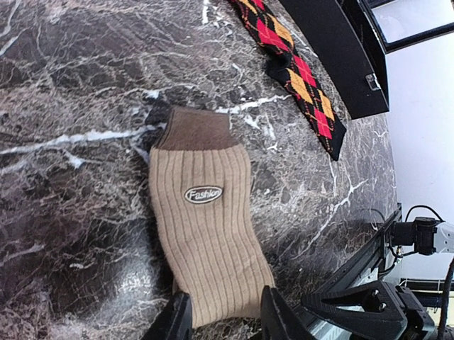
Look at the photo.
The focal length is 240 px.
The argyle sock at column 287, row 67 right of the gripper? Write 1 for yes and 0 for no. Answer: 1
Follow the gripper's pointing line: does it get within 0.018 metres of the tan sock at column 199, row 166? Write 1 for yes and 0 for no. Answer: 0
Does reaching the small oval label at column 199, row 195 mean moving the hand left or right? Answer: Left for the small oval label at column 199, row 195.
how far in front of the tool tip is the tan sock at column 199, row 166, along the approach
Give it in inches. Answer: Estimated 3.2 inches.
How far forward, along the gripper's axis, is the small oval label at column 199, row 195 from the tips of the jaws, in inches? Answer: 2.8 inches ahead.
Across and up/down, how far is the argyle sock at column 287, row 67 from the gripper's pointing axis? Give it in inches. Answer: It's 2.9 inches right and 3.6 inches up in the gripper's frame.
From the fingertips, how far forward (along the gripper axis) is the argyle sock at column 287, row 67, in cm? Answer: Close to 22.7 centimetres.
